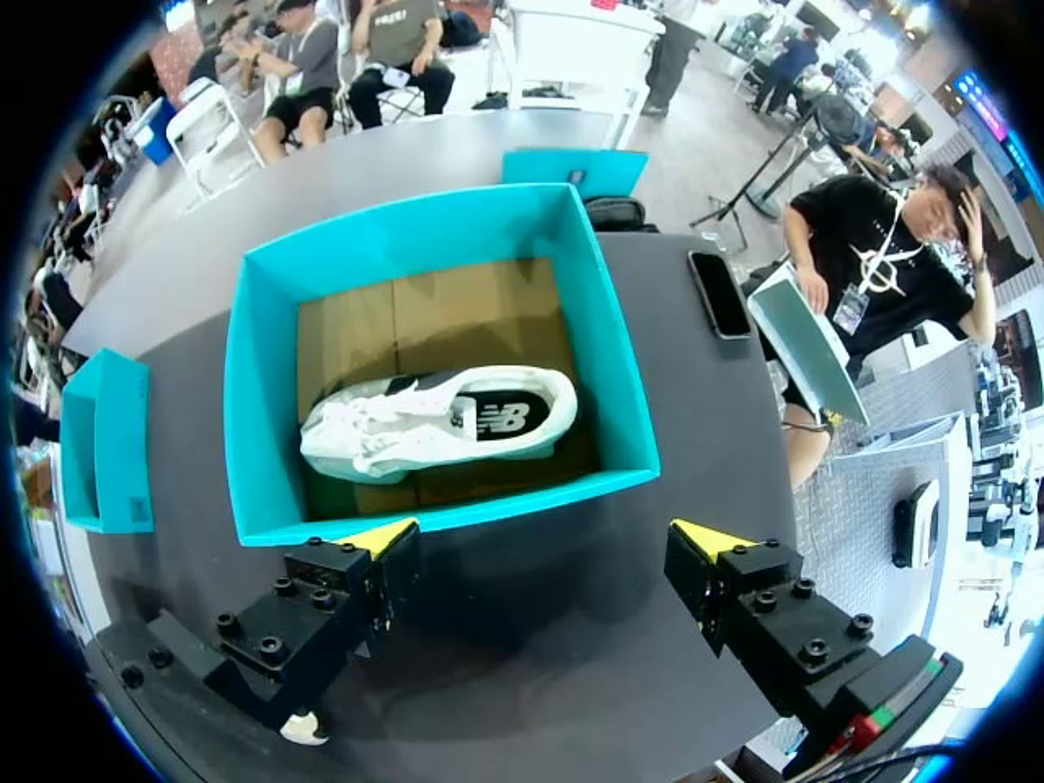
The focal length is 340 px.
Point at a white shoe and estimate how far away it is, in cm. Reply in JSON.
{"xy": [434, 421], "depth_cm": 27.7}
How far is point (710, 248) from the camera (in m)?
0.498
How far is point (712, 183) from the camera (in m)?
1.665
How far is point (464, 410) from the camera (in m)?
0.293
